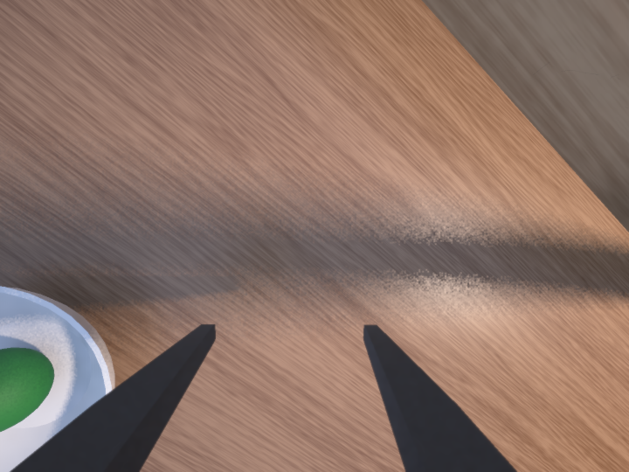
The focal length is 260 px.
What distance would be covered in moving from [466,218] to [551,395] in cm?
19.5

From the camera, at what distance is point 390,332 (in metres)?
0.21

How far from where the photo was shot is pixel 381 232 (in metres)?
0.21

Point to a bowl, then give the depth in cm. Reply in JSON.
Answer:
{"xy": [65, 359], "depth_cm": 16.6}

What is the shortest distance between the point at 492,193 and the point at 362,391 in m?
0.20

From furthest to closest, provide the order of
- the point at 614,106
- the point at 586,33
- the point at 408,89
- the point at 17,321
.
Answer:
the point at 614,106, the point at 586,33, the point at 408,89, the point at 17,321

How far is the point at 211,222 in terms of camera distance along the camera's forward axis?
18.5 cm

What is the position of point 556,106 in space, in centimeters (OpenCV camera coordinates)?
(30.1, -16.2, 31.9)

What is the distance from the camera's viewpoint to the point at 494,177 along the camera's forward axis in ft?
0.75

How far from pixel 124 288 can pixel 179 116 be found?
0.12m

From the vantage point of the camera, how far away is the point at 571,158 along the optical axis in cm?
35.9

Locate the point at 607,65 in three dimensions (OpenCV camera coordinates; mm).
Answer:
(297, -172, 260)

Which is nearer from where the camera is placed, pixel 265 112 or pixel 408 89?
pixel 265 112

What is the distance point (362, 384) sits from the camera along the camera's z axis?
20.9 centimetres

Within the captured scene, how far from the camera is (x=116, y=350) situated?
0.575 feet

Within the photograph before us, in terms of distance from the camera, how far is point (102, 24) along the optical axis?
0.558 feet

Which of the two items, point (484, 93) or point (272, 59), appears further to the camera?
point (484, 93)

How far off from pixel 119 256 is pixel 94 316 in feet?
0.14
